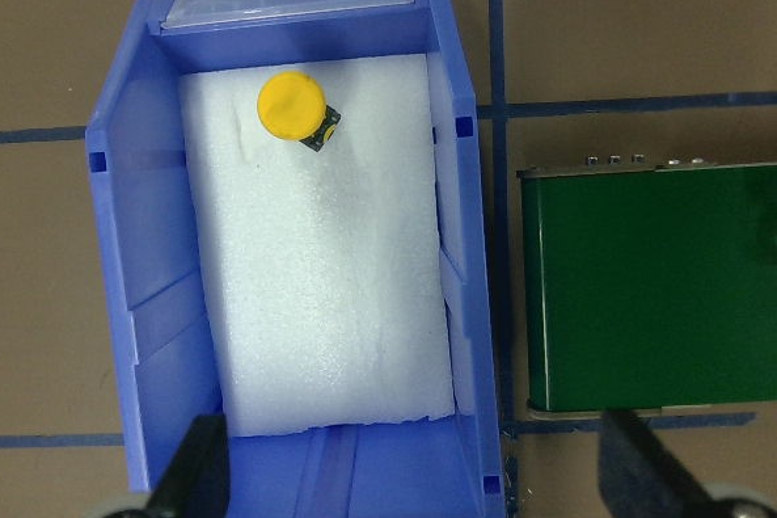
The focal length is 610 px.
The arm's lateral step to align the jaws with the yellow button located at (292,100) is five centimetres to the left.
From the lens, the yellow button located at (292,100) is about thirty-four centimetres away.
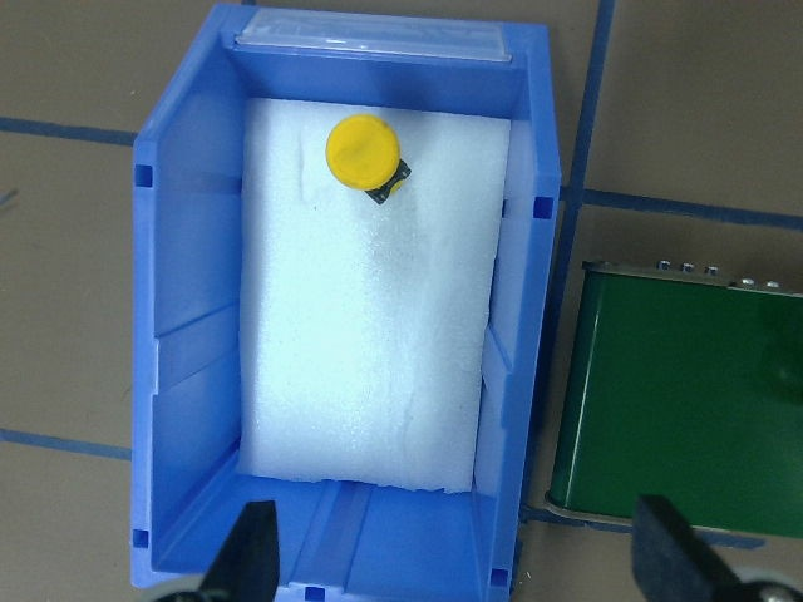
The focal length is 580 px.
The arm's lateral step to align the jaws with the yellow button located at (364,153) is three centimetres to the left.
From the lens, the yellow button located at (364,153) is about thirty centimetres away.
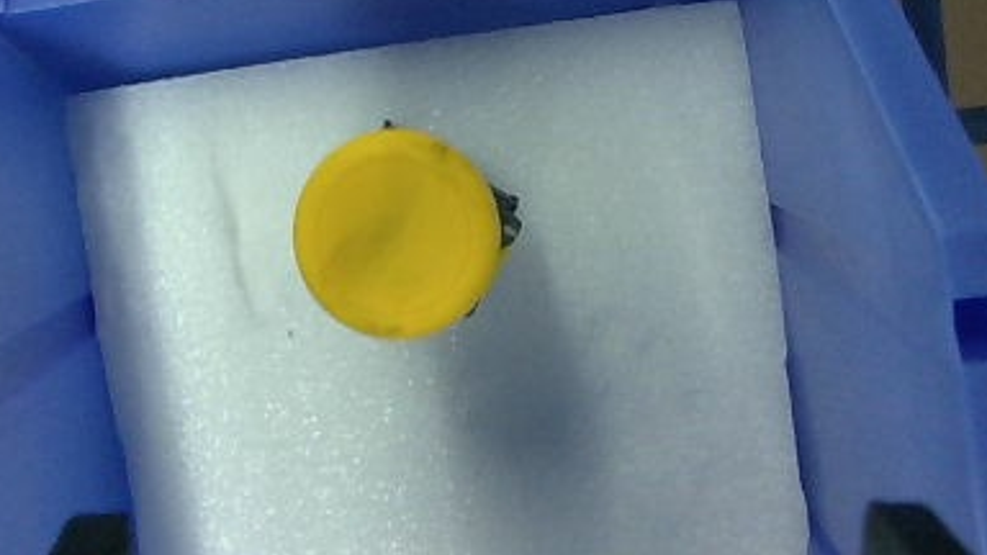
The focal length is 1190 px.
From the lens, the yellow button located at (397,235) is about twenty-two centimetres away.
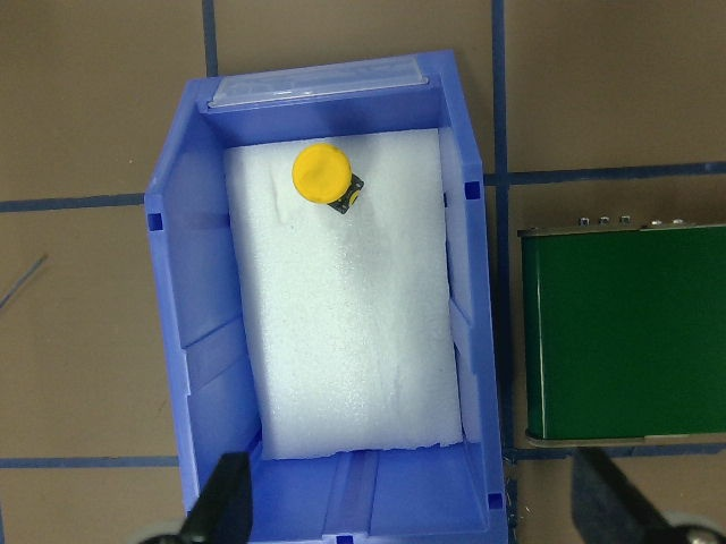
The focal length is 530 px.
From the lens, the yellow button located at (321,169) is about thirty-three centimetres away.
